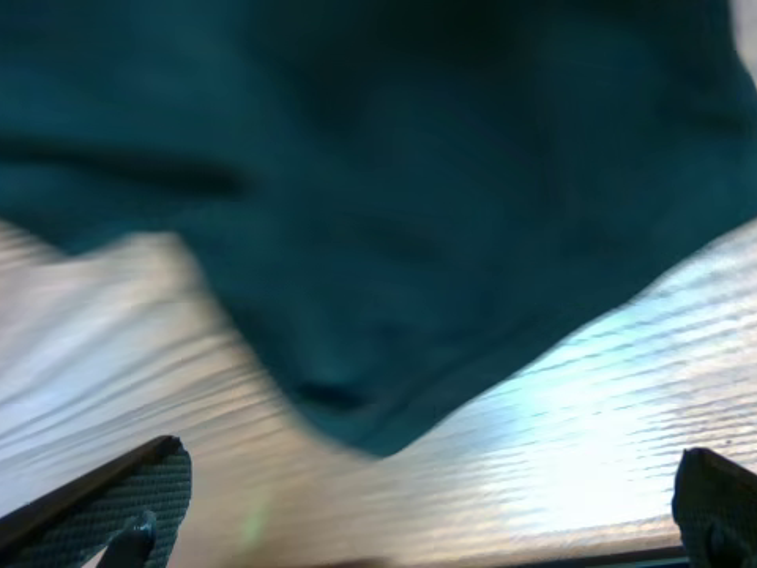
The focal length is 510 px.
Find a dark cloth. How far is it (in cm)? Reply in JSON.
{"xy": [431, 171], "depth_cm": 13.4}
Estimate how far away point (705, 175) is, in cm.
13.0
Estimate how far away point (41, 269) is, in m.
0.16
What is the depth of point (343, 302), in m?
0.16
